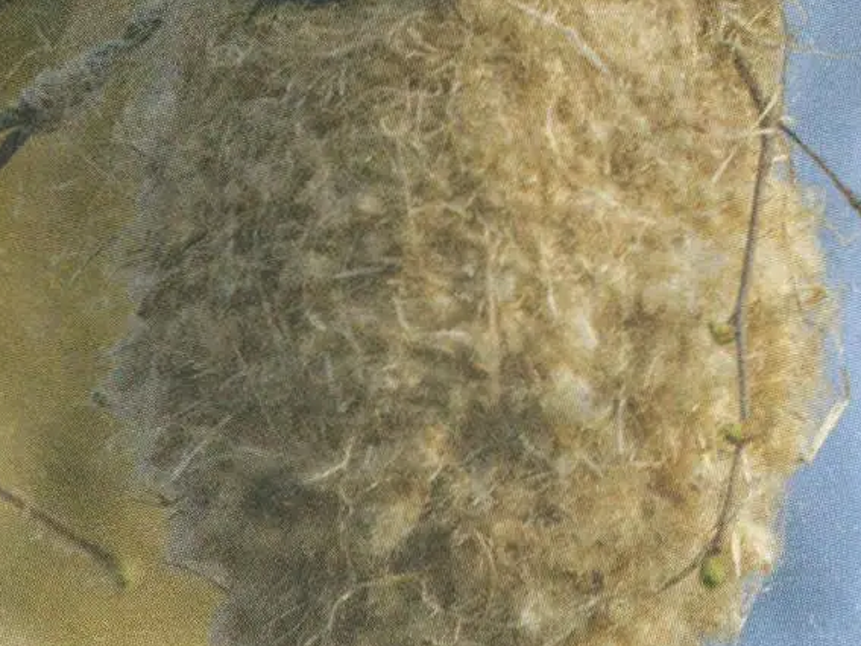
Input: the depth at the point at [91, 14] in m? Return JSON.
Output: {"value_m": 0.458}
Input: The point at [91, 14] to the thin branch located at [747, 266], how far in m? Return JSON.
Output: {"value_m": 0.153}
Input: Quick check: how far is the point at [427, 297] from the point at [366, 292] in m? Return JSON.
Output: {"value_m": 0.009}
Input: From the camera, how far is the thin branch located at [747, 266] in m? Return JSON.
Output: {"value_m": 0.363}
Input: What depth would a depth sensor at the camera report for the point at [366, 292] in m? Return JSON.
Output: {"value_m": 0.362}
